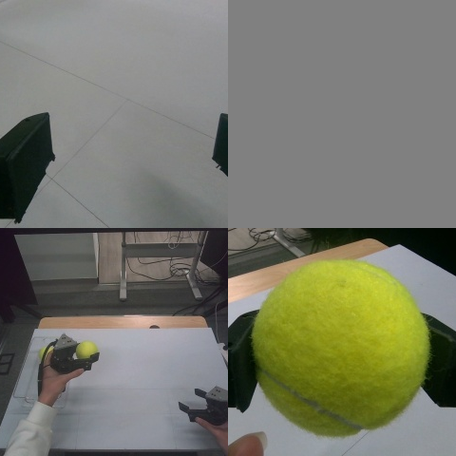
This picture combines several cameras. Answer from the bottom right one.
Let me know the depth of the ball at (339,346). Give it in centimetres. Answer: About 6 cm from the camera.
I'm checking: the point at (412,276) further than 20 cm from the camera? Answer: Yes
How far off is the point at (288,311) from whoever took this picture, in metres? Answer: Roughly 0.07 m from the viewpoint.
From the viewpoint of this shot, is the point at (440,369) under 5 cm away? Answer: No
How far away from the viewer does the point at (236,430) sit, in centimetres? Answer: That's 22 cm.
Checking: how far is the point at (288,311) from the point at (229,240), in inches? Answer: Around 86 in.
